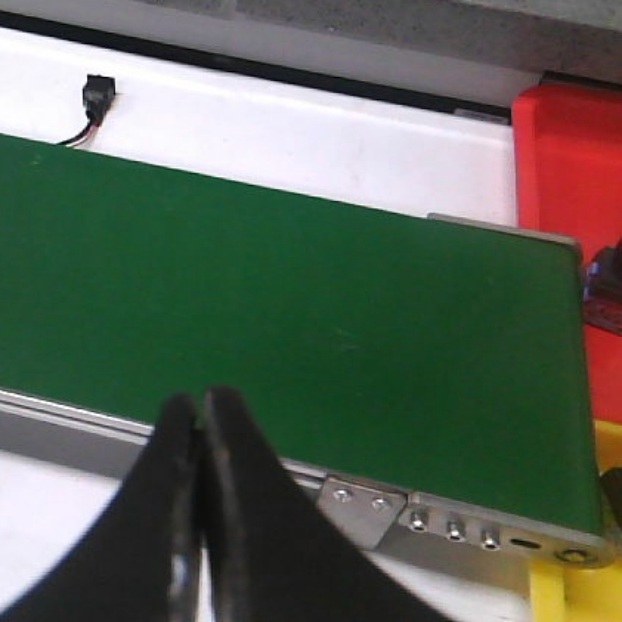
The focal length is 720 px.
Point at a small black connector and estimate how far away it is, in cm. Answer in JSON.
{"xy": [99, 89], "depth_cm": 50.1}
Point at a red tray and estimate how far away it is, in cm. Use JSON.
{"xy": [591, 148], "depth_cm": 49.1}
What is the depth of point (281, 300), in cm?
33.6
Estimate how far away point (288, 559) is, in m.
0.069
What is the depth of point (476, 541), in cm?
28.6
